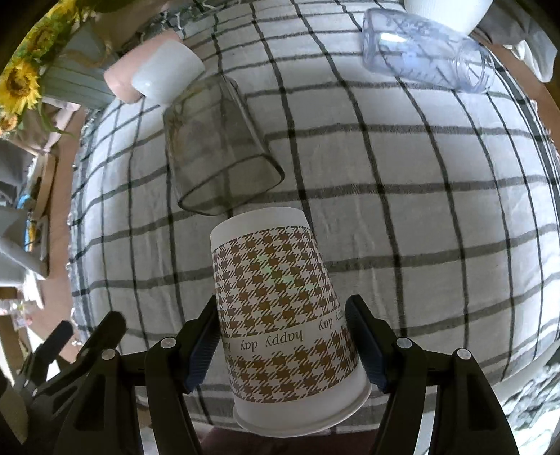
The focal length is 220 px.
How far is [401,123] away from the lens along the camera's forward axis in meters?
0.149

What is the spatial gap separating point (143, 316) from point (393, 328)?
224 millimetres

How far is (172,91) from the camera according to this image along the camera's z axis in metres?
0.187

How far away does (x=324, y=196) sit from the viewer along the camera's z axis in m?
0.154

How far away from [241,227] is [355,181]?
0.095 meters

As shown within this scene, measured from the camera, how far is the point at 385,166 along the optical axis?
14.7 cm

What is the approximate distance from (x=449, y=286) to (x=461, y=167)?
96mm

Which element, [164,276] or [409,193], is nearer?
[409,193]

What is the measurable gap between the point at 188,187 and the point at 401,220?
0.458 ft

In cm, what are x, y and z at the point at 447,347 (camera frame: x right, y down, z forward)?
(12.9, 9.1, 11.6)

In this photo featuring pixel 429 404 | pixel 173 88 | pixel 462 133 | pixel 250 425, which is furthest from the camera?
pixel 173 88

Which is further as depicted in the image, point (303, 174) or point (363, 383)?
point (303, 174)

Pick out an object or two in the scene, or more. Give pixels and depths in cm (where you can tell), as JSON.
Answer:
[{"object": "brown houndstooth paper cup", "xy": [278, 303], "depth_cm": 8.1}, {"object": "clear blue-tinted cup", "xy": [426, 54]}, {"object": "checked tablecloth", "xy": [408, 217], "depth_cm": 13.9}, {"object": "smoky glass tumbler", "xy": [218, 148]}]

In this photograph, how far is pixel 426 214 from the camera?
0.136 meters

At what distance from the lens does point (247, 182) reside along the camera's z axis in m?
0.169

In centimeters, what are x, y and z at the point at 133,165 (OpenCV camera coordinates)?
(-16.7, -7.3, 20.6)

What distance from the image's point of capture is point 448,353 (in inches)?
4.50

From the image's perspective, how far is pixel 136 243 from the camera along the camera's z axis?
18.9cm
